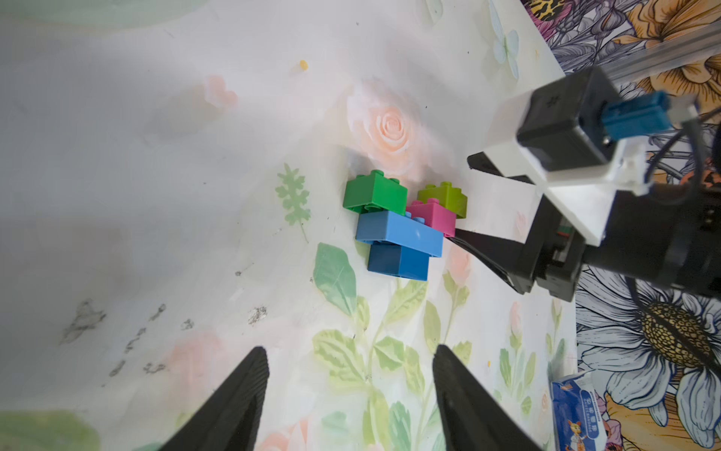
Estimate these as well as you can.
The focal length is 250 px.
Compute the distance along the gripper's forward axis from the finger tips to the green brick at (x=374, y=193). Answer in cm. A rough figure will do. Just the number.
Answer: 9
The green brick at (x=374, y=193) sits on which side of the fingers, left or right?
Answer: right
